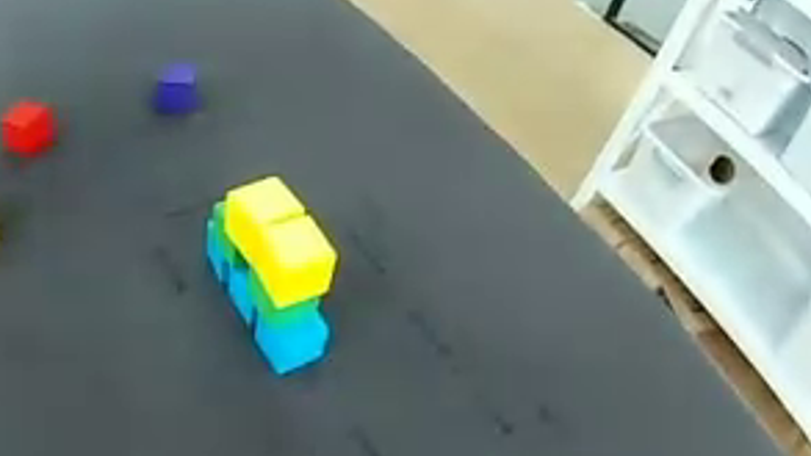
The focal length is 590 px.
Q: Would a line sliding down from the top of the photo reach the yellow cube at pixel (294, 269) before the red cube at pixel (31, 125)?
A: No
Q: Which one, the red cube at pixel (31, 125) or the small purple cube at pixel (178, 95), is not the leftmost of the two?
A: The small purple cube
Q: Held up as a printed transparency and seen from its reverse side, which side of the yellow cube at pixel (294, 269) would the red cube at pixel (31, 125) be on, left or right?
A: Right
